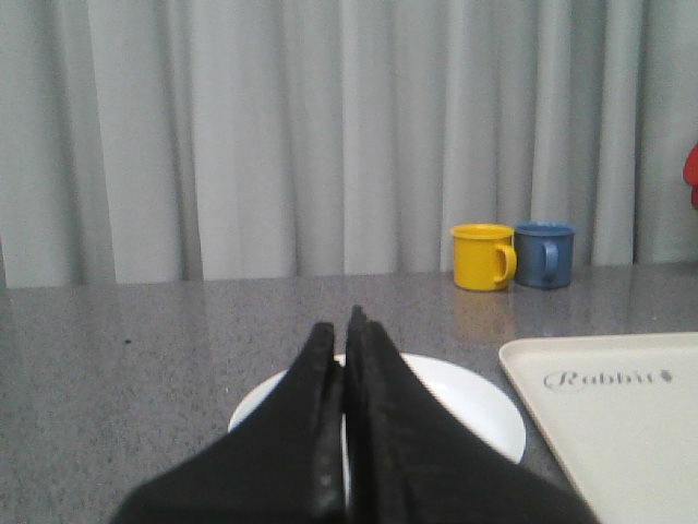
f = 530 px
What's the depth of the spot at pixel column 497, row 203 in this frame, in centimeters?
Its depth is about 74.5 centimeters.
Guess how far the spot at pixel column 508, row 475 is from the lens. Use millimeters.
That's 64 millimeters.
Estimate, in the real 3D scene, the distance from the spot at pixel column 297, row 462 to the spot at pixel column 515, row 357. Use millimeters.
About 422 millimeters apart.
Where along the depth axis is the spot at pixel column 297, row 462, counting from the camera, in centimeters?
I'd say 6.5 centimeters.
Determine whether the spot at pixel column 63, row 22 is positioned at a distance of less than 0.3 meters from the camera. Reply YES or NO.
NO
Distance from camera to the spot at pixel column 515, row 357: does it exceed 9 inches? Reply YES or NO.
YES
